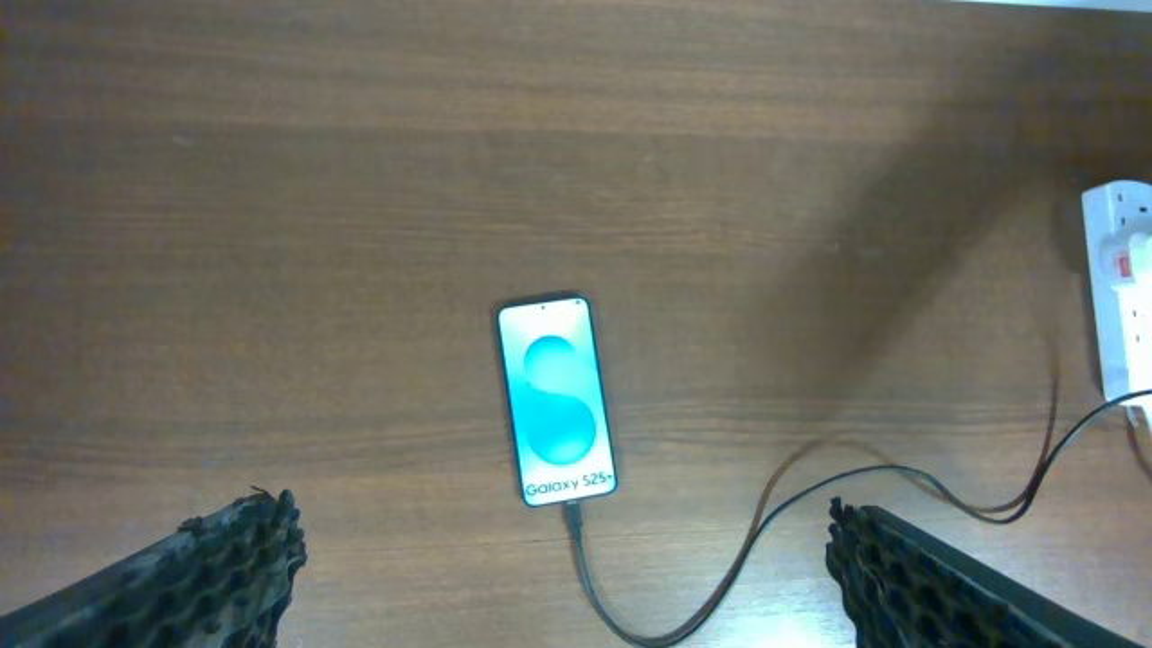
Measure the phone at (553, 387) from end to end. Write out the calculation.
Actual size ≈ 16.0 cm
Edges: (540, 298), (571, 499)
Apparent size = √((571 − 540)² + (499 − 298)²) = 203 px
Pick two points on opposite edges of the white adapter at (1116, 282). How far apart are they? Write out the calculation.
Actual size ≈ 19.9 cm
Edges: (1116, 182), (1116, 396)
Apparent size = 396 − 182 = 214 px
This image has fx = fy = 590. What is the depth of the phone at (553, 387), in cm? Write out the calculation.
Depth = focal length × actual size ÷ apparent size = 590 × 16.0 ÷ 203 = 46.5 cm
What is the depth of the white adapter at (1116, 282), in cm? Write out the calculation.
Depth = focal length × actual size ÷ apparent size = 590 × 19.9 ÷ 214 = 54.9 cm
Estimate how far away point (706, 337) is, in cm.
49.5
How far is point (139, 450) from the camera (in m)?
0.43
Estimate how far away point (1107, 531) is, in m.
0.52
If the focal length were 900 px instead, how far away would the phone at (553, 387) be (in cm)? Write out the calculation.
Depth = focal length × actual size ÷ apparent size = 900 × 16.0 ÷ 203 = 70.9 cm
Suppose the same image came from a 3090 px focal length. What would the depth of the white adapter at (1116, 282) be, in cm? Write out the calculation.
Depth = focal length × actual size ÷ apparent size = 3090 × 19.9 ÷ 214 = 287.3 cm
